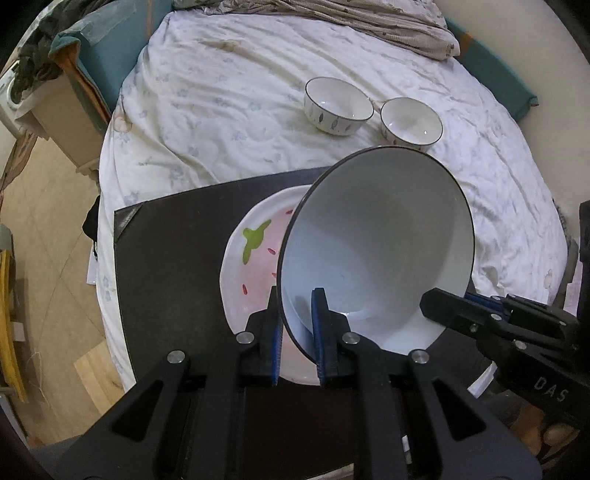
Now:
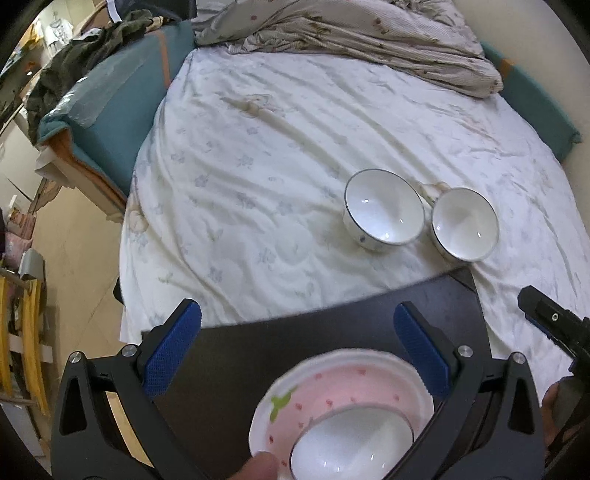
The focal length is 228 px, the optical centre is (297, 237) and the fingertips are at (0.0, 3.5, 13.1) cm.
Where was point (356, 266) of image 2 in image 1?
[317, 141]
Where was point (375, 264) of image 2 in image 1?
[334, 143]
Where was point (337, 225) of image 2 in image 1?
[300, 117]
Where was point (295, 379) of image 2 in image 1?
[266, 211]
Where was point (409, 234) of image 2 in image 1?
[360, 119]
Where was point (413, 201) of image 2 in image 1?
[363, 100]
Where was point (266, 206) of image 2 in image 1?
[238, 105]
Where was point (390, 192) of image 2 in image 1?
[343, 95]
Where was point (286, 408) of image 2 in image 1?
[259, 247]
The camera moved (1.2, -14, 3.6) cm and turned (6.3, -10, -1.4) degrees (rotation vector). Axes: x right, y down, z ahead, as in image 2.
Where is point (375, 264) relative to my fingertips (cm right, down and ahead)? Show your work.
Match in image 1: (334, 143)
Lens distortion: too large to triangulate
Depth by eye ≈ 28.6 cm
Right of the camera ≈ 10.4 cm
Down from the camera ≈ 3.6 cm
Offset = (right, down, depth) − fingertips = (10.4, 3.6, 28.6) − (0.0, 3.5, 13.1) = (10.4, 0.1, 15.5) cm
If I closed now, would that point be between the fingertips? no
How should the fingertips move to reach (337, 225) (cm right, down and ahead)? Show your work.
Match in image 1: (300, 117)
Lens distortion: too large to triangulate
Depth by eye ≈ 31.1 cm
Right of the camera ≈ 5.6 cm
Down from the camera ≈ -1.7 cm
Offset = (right, down, depth) − fingertips = (5.6, -1.7, 31.1) − (0.0, 3.5, 13.1) = (5.6, -5.2, 18.0) cm
If I closed now, would that point be between the fingertips? no
